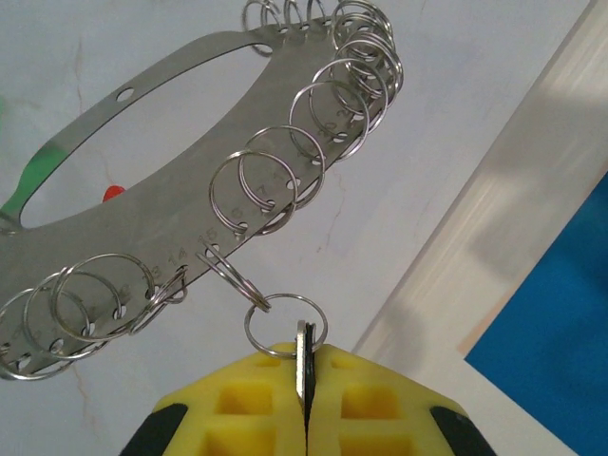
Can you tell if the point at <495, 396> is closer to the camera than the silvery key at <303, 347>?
no

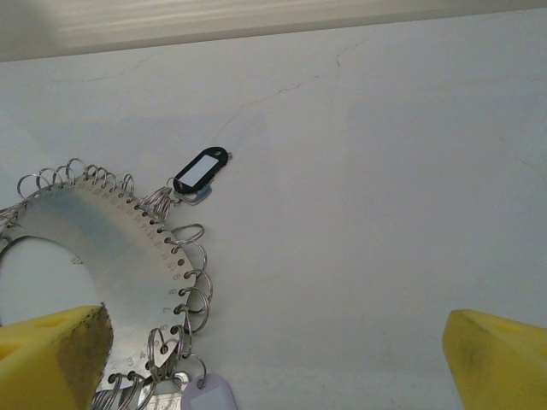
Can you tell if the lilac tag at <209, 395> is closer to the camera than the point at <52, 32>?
yes

